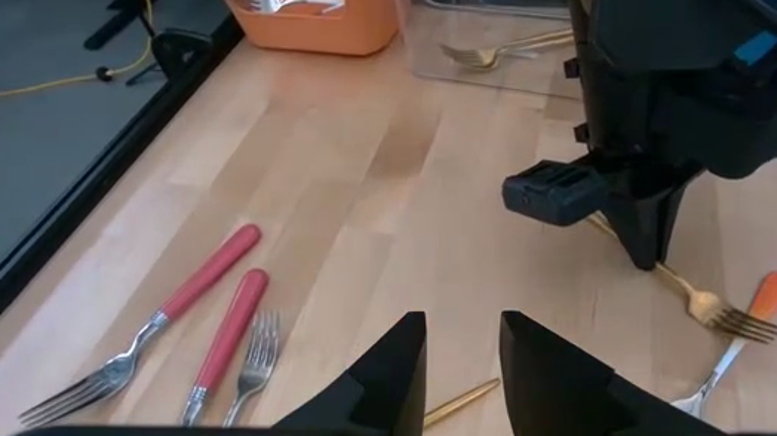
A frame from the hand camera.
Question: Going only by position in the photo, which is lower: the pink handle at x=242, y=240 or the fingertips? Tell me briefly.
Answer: In the photo, the fingertips appear lower than the pink handle at x=242, y=240.

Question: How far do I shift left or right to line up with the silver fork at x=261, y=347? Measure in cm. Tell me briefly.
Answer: It's 11.7 cm to the left.

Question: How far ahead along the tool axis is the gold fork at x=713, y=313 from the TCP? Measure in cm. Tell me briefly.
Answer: 17.9 cm from the fingertips.

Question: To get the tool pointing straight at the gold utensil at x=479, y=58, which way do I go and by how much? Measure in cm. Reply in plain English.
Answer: Needs 5.2 cm to the right and 6.8 cm up to point at the gold utensil at x=479, y=58.

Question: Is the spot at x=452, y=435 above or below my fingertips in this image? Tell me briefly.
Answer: In the image, the spot at x=452, y=435 is below the fingertips.

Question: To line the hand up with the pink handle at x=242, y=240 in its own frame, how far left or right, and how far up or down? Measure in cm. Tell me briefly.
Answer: You'd move 15.1 cm to the left and 7.2 cm down.

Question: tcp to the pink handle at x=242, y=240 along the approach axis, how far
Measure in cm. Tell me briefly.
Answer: About 26.7 cm.

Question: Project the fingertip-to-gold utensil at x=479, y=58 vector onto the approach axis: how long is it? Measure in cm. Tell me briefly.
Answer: Something like 42.0 cm.

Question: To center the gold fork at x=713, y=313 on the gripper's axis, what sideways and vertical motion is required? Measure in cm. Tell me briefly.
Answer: Shift 18.2 cm to the right and 9.1 cm down.

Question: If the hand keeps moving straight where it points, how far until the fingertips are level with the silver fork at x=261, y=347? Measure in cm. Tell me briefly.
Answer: 19.0 cm forward.

